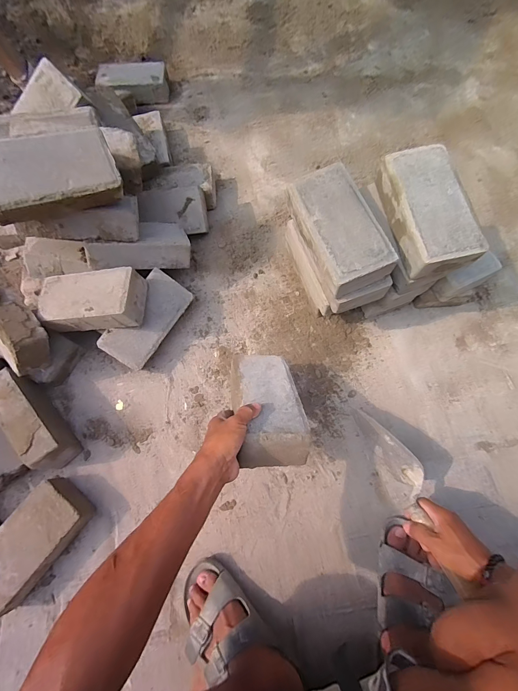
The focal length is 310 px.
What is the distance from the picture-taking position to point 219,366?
706mm

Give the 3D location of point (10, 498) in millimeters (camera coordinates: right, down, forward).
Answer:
(-506, 312, 629)

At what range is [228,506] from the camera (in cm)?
60.6

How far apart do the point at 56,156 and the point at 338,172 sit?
0.461 meters

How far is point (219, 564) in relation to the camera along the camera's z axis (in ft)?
1.831

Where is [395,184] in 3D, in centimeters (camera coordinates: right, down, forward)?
(22.1, -26.1, 50.2)

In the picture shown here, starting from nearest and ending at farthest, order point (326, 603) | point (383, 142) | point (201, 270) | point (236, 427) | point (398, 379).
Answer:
point (236, 427) < point (326, 603) < point (398, 379) < point (201, 270) < point (383, 142)

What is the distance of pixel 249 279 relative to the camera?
75.5 centimetres

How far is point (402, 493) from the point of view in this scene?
0.585 meters

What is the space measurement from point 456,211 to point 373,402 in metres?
0.377

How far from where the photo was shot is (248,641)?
1.558 ft

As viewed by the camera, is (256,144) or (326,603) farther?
(256,144)

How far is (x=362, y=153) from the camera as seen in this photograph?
0.838 m

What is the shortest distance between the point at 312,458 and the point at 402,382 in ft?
0.819

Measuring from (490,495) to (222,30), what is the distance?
1466 mm

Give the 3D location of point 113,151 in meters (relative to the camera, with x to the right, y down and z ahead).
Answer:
(-0.274, -0.367, 0.584)

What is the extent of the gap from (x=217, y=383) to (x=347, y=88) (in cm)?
96.0

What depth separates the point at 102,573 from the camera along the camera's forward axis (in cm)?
28.5

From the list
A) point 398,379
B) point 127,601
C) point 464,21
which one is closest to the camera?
point 127,601

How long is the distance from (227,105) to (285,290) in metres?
0.643

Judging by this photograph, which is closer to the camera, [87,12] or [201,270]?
[201,270]

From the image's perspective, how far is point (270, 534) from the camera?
582mm

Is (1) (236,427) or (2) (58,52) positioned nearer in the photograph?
(1) (236,427)
